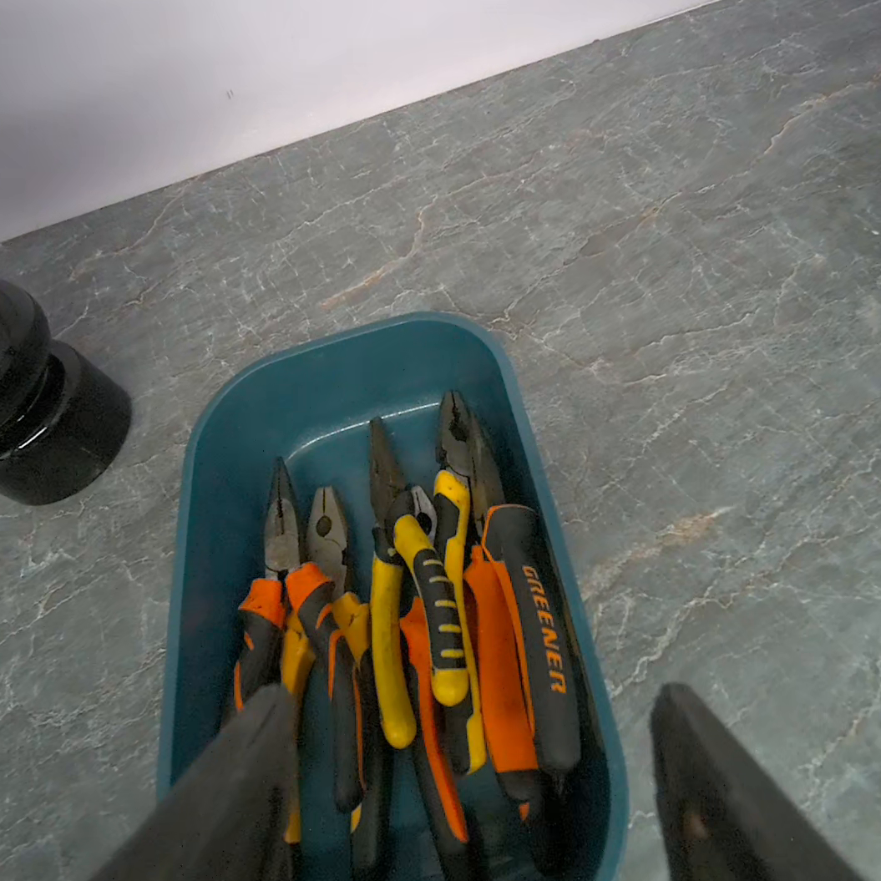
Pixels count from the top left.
Question: The teal storage box seen at (208, 529), relative to the gripper: left side or right side?
Answer: Left.

Question: What is the depth gap between the gripper fingertips and the teal storage box seen at (208, 529), along the approach direction only? Round it.
Answer: 6 in.

